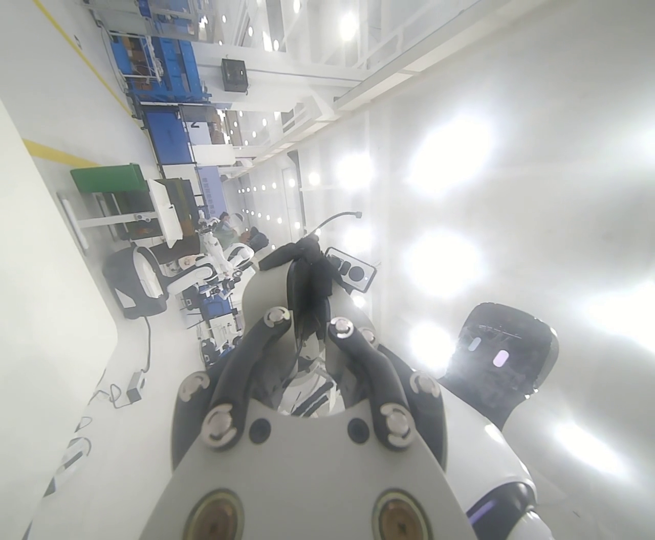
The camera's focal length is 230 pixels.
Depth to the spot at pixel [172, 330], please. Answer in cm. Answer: 395.5 centimetres.
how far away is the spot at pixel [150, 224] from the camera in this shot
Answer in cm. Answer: 273.4 centimetres.
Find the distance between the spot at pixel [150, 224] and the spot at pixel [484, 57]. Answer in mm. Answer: 6934 millimetres.
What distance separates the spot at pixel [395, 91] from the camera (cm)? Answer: 663.2 centimetres.
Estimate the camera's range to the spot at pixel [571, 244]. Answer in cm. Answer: 417.2 centimetres.
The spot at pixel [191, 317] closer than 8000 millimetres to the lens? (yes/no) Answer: Yes.
